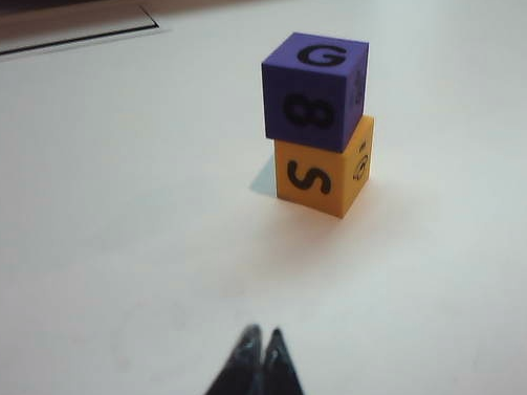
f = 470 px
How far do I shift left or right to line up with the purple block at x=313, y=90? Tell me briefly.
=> 0.9 centimetres right.
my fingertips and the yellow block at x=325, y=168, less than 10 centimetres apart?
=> No.
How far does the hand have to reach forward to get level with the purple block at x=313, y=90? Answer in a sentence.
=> That'd be 19.0 centimetres.
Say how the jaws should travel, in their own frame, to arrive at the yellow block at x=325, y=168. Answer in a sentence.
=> It's 1.6 centimetres right, 7.1 centimetres down and 19.2 centimetres forward.
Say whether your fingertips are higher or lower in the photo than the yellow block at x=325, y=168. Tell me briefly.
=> The fingertips are lower in the photo.
